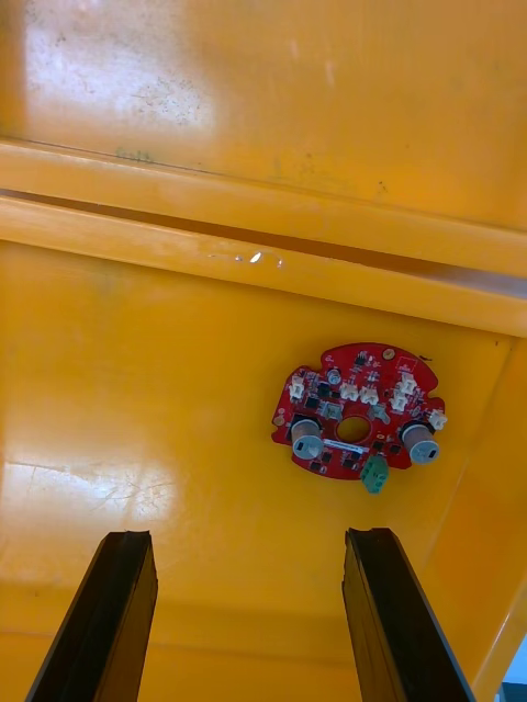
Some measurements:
Operator: Distance from camera to the spot at pixel (473, 667): does it exceed 40 centimeters?
Options: Yes | No
Robot: No
Operator: For the log: distance between the spot at pixel (179, 698) and the spot at pixel (65, 114)?
Options: 35 centimeters | 69 centimeters
Robot: 35 centimeters
Operator: Can you estimate how far the spot at pixel (433, 371) is from the spot at pixel (473, 667)?
Options: 16 centimeters | 33 centimeters
Robot: 16 centimeters
